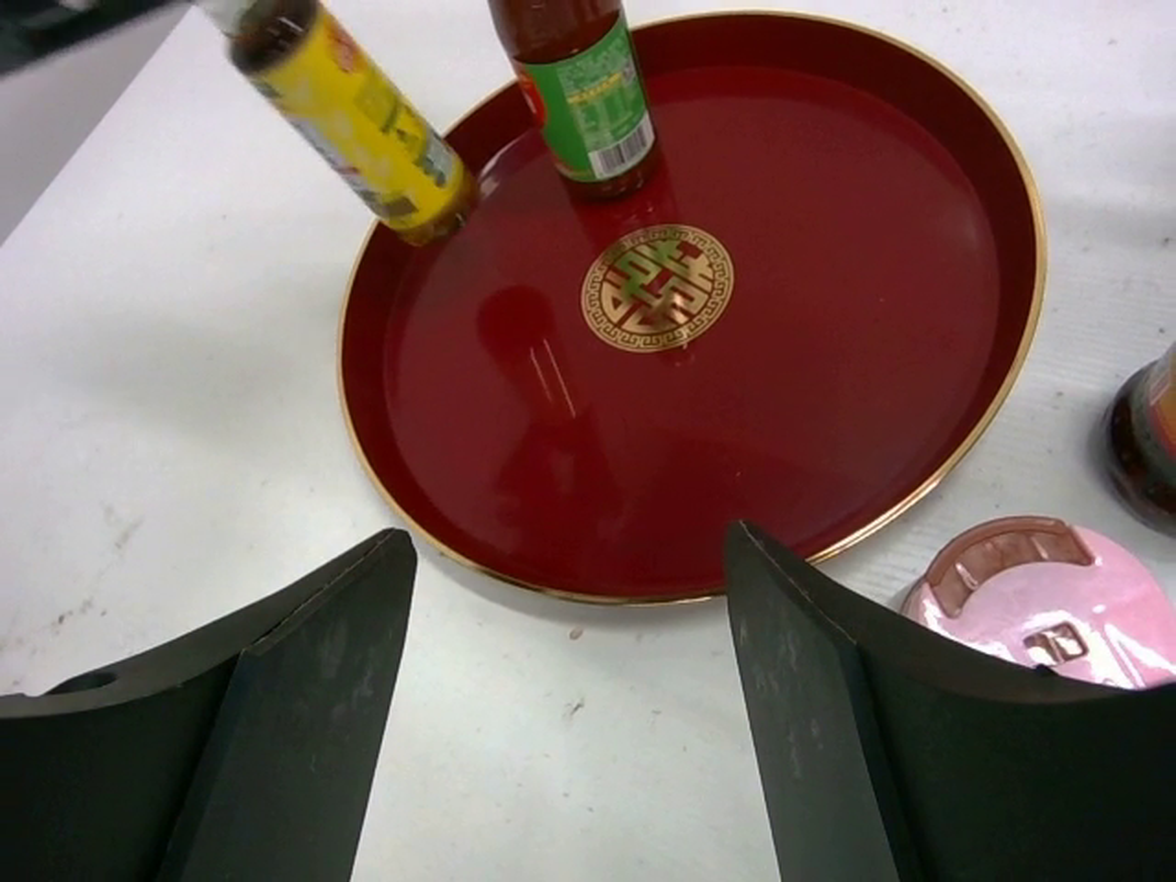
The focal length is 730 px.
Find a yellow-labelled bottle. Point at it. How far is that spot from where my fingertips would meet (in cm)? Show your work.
Where the fingertips would meet: pixel (566, 541), depth ≈ 14.9 cm
Yellow-labelled bottle: pixel (291, 46), depth ≈ 23.4 cm
Ahead = object depth - fingertip depth = 23.4 - 14.9 = 8.5 cm
Right of the fingertips ≈ -9.3 cm
Down from the fingertips ≈ -15.1 cm
Straight-line distance = sqrt(ahead^2 + right^2 + down^2) = sqrt(8.5^2 + (-9.3)^2 + (-15.1)^2) = 19.7 cm
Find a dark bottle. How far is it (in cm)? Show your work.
Location: (570, 46)
Edges: (530, 105), (638, 73)
Span in the image = sqrt((638 - 530)^2 + (105 - 73)^2) = 113 px
Physical span ≈ 4.8 cm
Distance = focal length * physical span / span in the image = 730 * 4.8 / 113 = 31.0 cm
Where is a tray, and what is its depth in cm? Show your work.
Location: (778, 339)
Edges: (363, 457), (1025, 163)
Span in the image = sqrt((1025 - 363)^2 + (457 - 163)^2) = 724 px
Physical span ≈ 29.2 cm
Distance = focal length * physical span / span in the image = 730 * 29.2 / 724 = 29.4 cm
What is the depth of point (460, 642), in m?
0.289
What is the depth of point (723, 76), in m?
0.372
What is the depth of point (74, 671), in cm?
34.0
